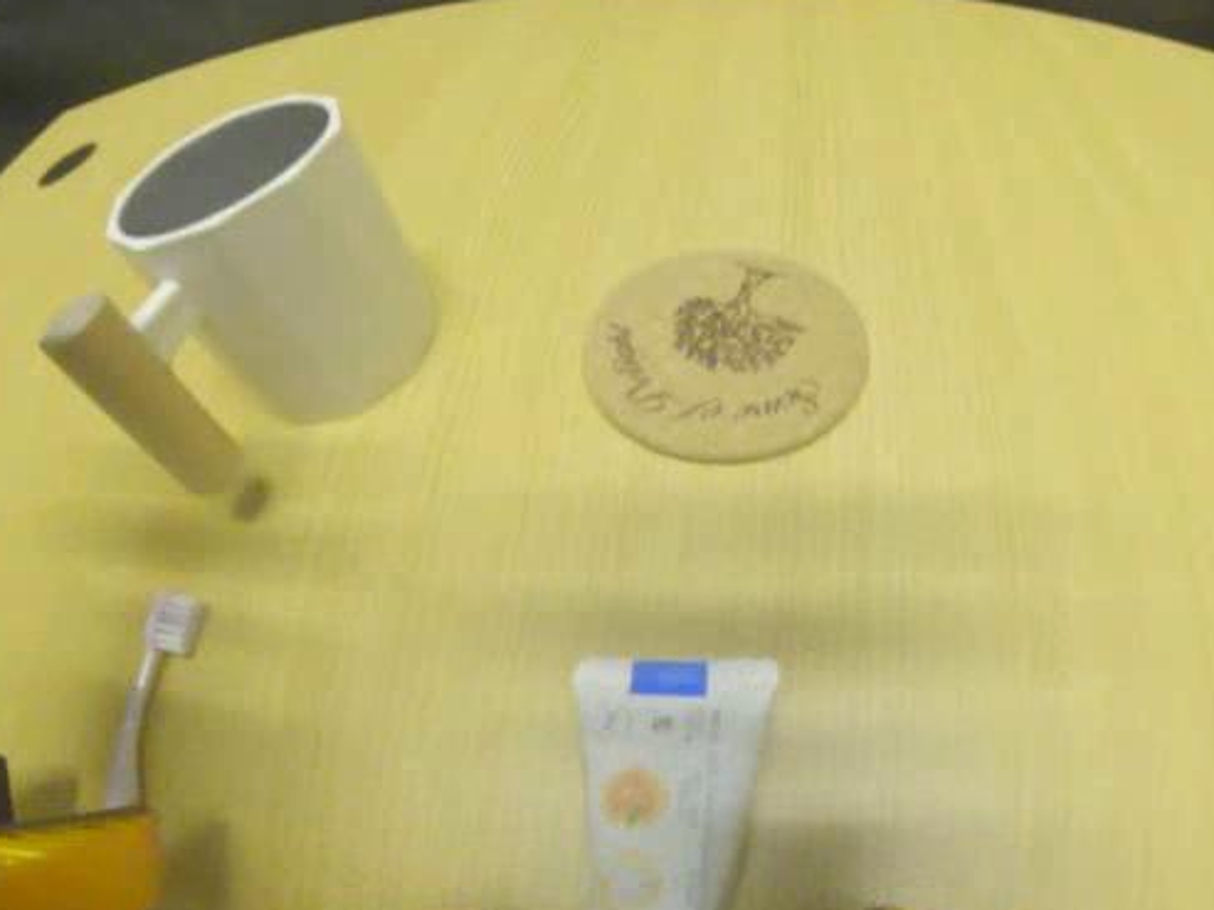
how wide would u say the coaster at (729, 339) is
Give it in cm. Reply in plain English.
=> From the image, the width of the coaster at (729, 339) is estimated at 8.8 centimeters.
